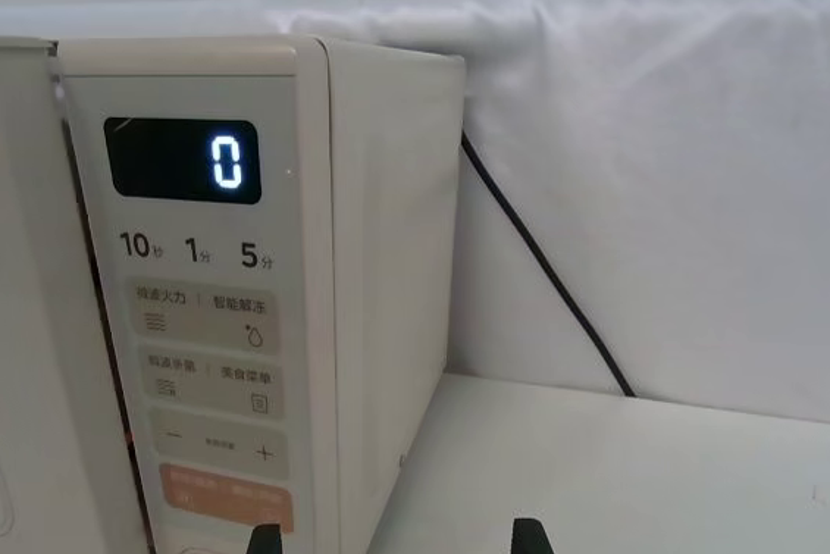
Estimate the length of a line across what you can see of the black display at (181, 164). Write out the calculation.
True span ≈ 2.4 cm
Opposite edges: (180, 198), (183, 119)
Span in pixels = √((183 - 180)² + (198 - 119)²) = 79 px
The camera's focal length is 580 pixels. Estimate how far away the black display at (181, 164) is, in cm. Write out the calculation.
Depth = focal length · true span / span in pixels = 580 · 2.4 / 79 = 17.6 cm
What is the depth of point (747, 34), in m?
0.36
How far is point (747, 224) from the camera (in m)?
0.40
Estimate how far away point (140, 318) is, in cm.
20.7
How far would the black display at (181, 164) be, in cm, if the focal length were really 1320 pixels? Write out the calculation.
Depth = focal length · true span / span in pixels = 1320 · 2.4 / 79 = 40.1 cm
